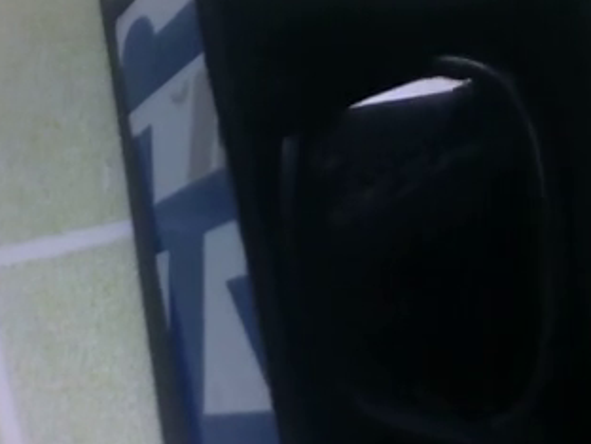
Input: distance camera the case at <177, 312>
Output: 18.0 cm
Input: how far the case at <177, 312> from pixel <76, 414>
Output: 2.2 cm
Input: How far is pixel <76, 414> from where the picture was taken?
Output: 17.9 cm
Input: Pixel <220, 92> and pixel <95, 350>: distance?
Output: 5.0 cm
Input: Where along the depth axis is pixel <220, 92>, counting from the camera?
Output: 15.7 cm
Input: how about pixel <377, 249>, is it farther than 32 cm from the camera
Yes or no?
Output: no
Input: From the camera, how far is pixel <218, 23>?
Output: 15.9 cm
